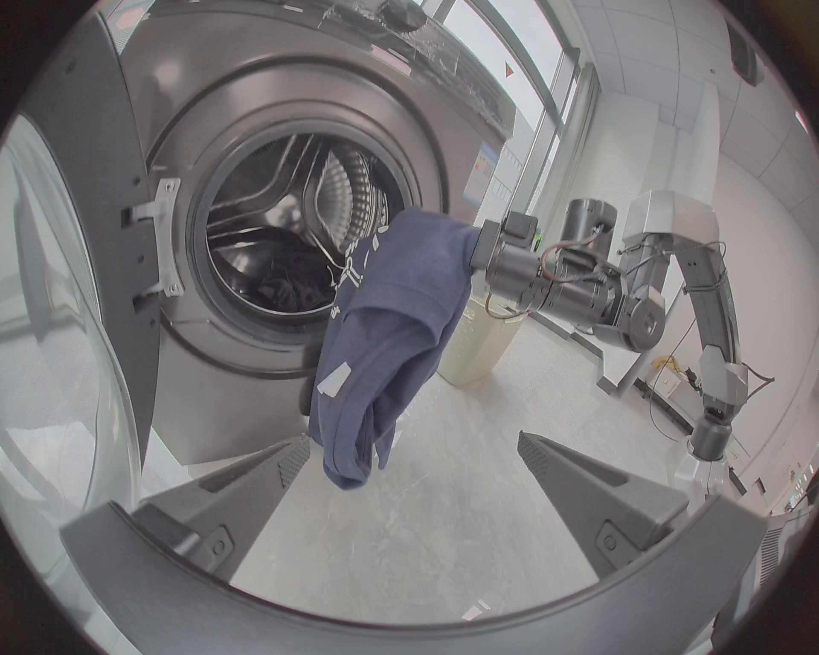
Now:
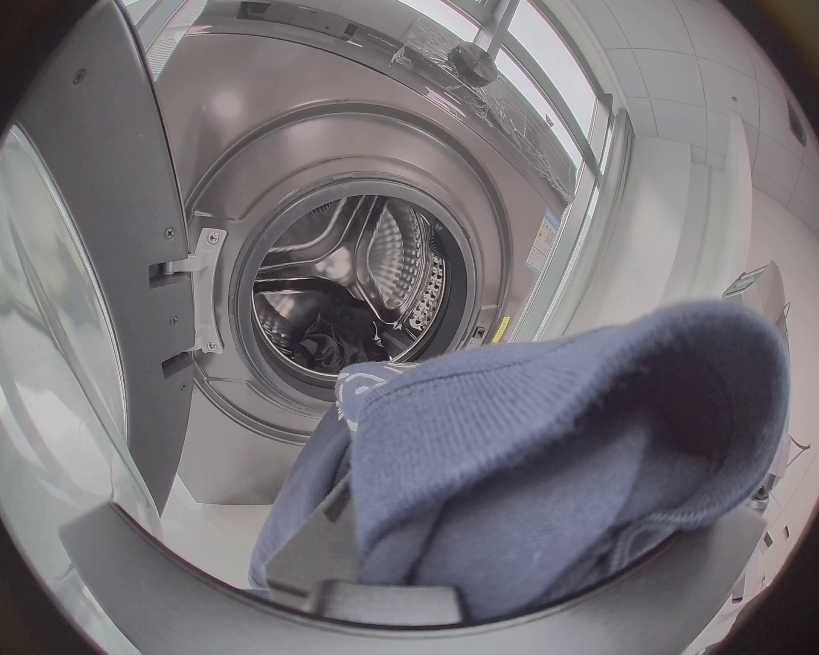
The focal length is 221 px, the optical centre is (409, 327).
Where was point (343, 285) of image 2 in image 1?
[294, 232]
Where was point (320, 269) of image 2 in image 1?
[270, 218]
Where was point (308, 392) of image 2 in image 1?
[269, 330]
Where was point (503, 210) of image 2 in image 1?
[437, 142]
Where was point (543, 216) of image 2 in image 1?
[479, 149]
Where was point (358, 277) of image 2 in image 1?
[308, 224]
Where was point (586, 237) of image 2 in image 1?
[544, 184]
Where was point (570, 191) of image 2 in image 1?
[507, 127]
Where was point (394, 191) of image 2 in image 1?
[328, 128]
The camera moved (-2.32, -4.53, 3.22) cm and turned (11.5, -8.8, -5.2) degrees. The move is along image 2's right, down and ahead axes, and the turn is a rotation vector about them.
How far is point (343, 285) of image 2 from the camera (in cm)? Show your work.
Same point in image 1: (294, 232)
Lens distortion: too large to triangulate
Depth by eye ≈ 50.5 cm
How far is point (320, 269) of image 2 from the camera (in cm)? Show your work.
Same point in image 1: (270, 218)
Lens distortion: too large to triangulate
Depth by eye ≈ 46.7 cm
